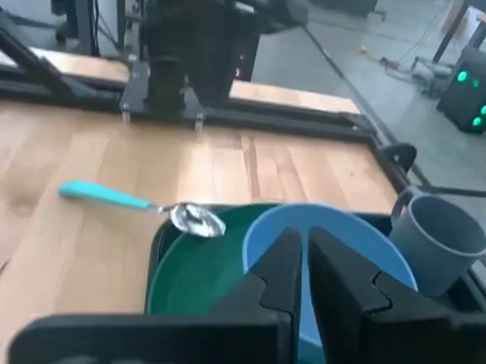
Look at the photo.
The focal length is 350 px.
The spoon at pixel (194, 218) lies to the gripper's left.
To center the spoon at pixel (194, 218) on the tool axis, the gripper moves 9.5cm to the left and 9.8cm down.
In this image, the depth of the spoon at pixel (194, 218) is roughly 35.8cm.
